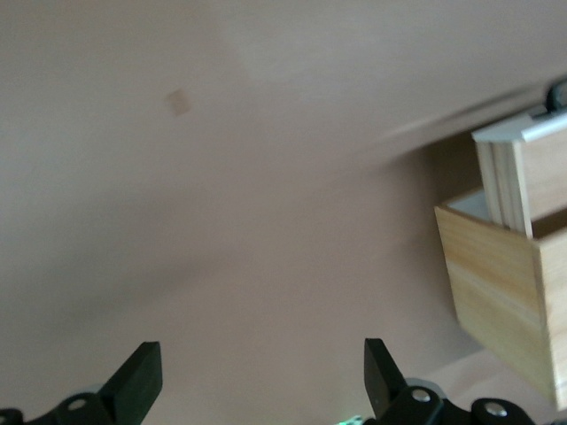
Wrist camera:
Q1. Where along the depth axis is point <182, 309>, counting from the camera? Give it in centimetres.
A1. approximately 54.7 cm

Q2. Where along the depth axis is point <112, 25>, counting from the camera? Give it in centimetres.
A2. approximately 42.8 cm

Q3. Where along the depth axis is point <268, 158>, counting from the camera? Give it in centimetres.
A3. approximately 50.9 cm

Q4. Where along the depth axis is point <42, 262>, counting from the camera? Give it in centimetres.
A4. approximately 48.7 cm

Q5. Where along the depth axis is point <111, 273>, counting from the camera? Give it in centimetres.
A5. approximately 51.0 cm

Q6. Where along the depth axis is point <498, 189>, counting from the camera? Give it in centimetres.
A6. approximately 44.0 cm

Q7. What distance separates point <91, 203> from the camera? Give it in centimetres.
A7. approximately 47.9 cm

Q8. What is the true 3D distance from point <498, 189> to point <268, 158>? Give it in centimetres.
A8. approximately 31.2 cm

